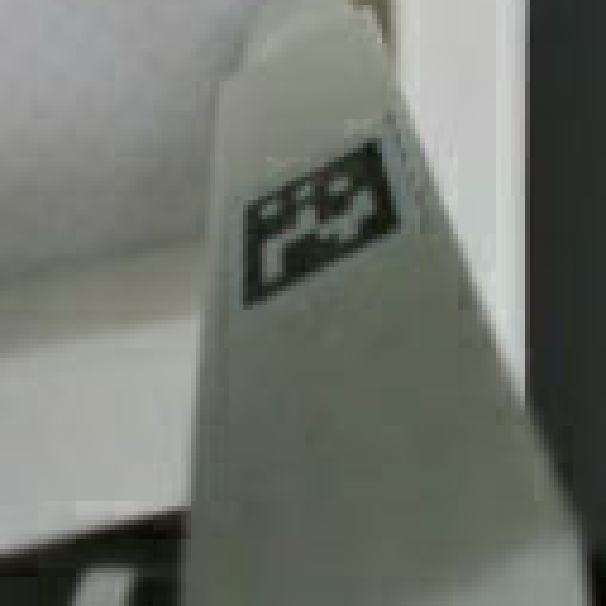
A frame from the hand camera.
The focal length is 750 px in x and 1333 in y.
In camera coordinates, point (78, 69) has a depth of 183 mm.
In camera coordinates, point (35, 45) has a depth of 181 mm.
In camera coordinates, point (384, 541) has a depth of 69 mm.
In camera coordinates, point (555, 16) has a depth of 184 mm.
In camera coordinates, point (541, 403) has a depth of 211 mm.
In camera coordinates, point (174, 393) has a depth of 174 mm.
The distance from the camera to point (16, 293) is 188 mm.
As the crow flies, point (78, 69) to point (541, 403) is 133 mm.
